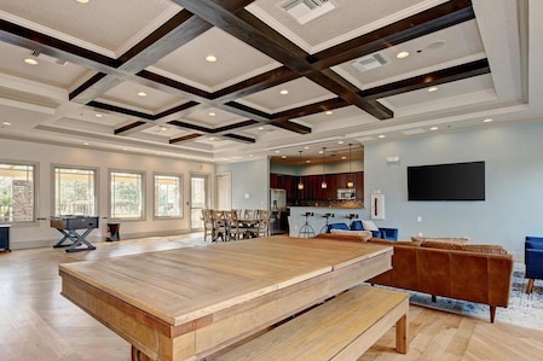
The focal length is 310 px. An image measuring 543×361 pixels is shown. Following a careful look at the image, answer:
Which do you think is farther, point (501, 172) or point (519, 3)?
point (501, 172)

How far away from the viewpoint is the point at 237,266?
1797 mm

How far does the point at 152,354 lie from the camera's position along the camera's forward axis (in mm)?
1072

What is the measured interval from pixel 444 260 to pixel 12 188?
9.22 m

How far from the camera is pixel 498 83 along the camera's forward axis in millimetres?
4748

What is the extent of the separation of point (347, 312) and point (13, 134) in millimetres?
8353

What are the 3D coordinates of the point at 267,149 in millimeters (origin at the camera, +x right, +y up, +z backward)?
(-170, 935, -9546)

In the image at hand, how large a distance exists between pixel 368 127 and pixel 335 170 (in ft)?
19.8

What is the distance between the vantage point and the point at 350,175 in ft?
40.5

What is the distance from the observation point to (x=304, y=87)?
532cm

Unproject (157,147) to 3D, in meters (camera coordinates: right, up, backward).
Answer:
(-3.49, 0.97, -9.14)

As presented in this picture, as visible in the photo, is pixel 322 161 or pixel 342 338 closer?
pixel 342 338

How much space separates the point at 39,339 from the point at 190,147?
7.52 metres

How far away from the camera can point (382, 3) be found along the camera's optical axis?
3107 mm

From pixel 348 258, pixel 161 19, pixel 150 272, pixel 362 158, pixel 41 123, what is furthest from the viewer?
pixel 362 158

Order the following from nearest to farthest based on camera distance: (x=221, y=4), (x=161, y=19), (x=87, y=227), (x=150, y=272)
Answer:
(x=150, y=272)
(x=221, y=4)
(x=161, y=19)
(x=87, y=227)

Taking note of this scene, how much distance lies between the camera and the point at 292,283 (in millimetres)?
1493

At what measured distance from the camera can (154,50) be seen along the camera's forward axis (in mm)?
3401

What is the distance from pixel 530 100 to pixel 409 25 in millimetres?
3346

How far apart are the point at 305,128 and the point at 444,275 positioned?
4.81 metres

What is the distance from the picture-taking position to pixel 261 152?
1008 centimetres

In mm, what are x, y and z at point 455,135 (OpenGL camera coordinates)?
(4046, 968, -7402)

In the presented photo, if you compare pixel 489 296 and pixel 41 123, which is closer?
pixel 489 296
